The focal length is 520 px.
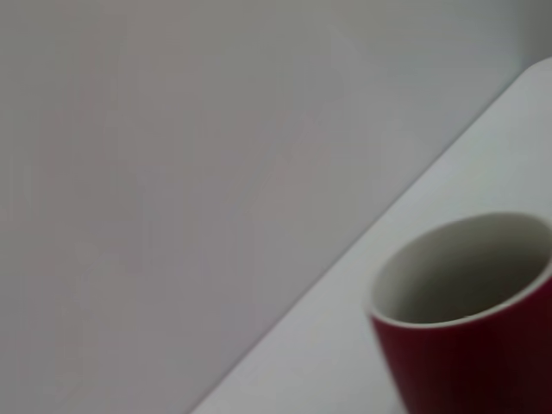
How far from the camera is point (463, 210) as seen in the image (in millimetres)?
483

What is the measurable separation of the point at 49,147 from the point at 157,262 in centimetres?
11.0

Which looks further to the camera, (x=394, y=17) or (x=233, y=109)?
(x=394, y=17)

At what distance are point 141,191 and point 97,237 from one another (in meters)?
0.047

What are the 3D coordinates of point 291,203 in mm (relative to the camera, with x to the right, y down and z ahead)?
(20, -5, 481)

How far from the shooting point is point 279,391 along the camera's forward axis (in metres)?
0.382

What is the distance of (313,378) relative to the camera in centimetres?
37.8

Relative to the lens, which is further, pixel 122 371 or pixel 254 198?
pixel 254 198

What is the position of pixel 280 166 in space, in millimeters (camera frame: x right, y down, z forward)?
(9, -39, 475)

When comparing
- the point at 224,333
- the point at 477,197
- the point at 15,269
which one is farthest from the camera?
the point at 477,197

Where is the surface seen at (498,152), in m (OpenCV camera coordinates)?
(0.239, -0.060, 0.557)

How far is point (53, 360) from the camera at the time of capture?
0.343 metres

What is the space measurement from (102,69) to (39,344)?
0.627 feet

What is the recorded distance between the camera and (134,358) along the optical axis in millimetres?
378

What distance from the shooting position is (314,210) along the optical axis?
1.635 ft

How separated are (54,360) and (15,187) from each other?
114 mm

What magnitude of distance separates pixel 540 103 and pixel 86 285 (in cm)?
54.5

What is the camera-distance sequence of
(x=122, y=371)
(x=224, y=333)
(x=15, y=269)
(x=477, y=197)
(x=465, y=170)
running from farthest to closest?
1. (x=465, y=170)
2. (x=477, y=197)
3. (x=224, y=333)
4. (x=122, y=371)
5. (x=15, y=269)

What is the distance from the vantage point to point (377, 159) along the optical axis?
1.819ft

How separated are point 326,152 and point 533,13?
506mm

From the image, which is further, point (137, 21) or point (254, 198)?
point (254, 198)

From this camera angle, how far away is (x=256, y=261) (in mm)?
453

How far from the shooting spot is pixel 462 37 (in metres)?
0.667
